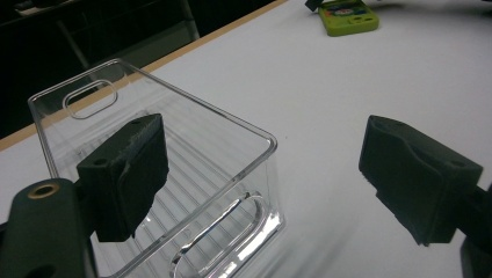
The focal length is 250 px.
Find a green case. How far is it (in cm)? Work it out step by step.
Location: (347, 16)
Edges: (323, 20), (372, 12)
Size in pixels = √((372 − 323)² + (20 − 12)²) = 50 px
True size ≈ 7.7 cm
Depth = focal length × true size ÷ size in pixels = 250 × 7.7 ÷ 50 = 38.5 cm
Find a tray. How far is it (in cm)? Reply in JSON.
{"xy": [214, 218], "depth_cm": 11.6}
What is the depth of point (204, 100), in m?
0.325
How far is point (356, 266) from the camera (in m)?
0.144
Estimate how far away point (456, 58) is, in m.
0.285
